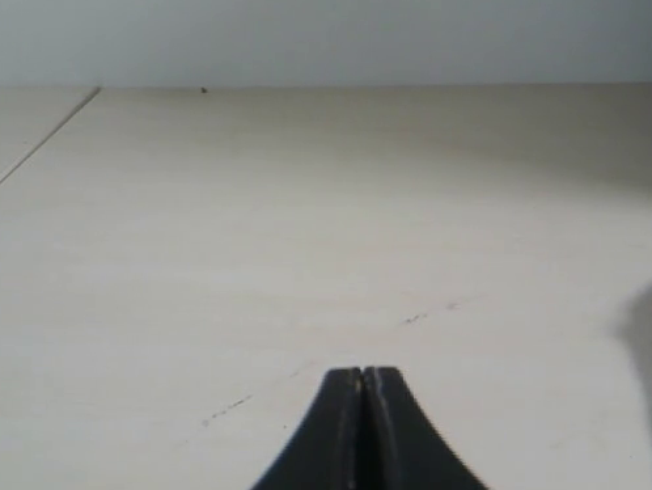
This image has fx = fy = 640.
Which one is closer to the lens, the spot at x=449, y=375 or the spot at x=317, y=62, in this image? the spot at x=449, y=375
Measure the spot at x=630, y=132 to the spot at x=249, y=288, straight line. 36.3 cm
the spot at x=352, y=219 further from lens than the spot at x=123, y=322 yes
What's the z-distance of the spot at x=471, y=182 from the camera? 50.4 cm
